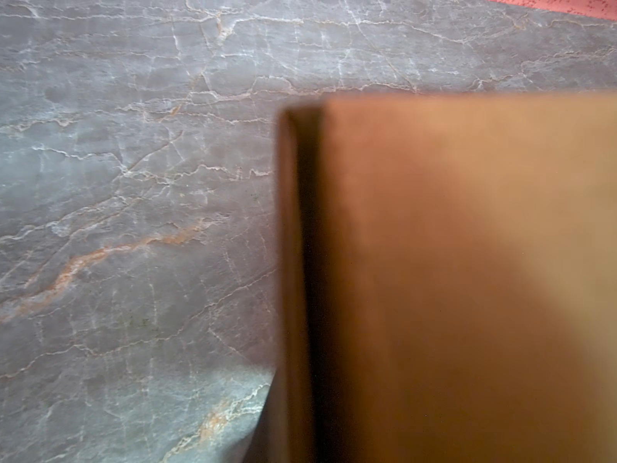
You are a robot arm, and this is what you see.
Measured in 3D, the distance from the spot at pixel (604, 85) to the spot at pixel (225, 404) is 0.436 m.
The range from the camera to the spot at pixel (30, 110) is 0.163 m.
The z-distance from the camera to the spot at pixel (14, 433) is 0.120 m.
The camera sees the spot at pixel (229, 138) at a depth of 0.185 m.
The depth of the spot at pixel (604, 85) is 0.279 m.
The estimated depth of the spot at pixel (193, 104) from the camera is 0.187 m.
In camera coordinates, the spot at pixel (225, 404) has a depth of 0.140 m.
